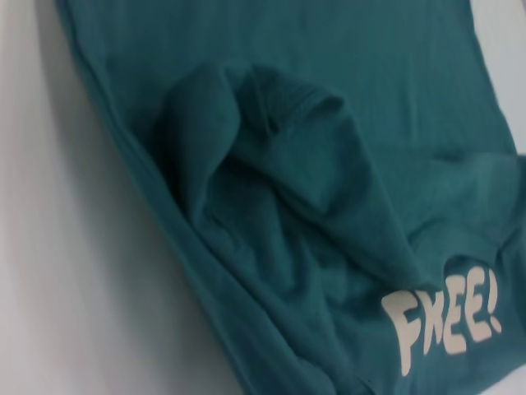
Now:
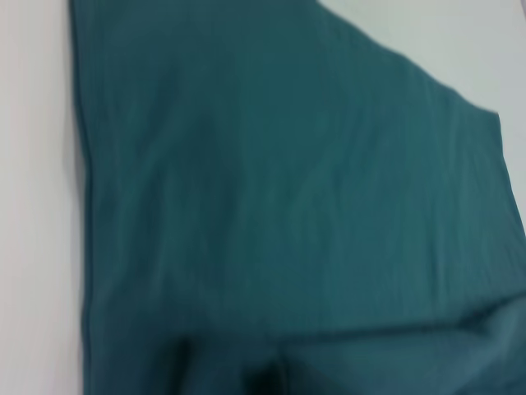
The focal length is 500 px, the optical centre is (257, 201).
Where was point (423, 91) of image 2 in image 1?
out of view
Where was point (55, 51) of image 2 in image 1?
out of view
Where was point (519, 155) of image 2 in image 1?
[493, 46]
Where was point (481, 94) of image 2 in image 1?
out of view
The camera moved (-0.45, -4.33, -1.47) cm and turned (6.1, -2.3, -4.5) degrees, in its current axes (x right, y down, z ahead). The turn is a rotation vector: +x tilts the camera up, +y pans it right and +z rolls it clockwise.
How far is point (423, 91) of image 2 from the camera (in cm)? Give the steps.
Match in image 1: out of view, so can't triangulate
Depth by eye ≈ 50.4 cm
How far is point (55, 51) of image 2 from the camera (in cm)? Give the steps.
Match in image 1: out of view, so can't triangulate
Depth by eye ≈ 22.7 cm
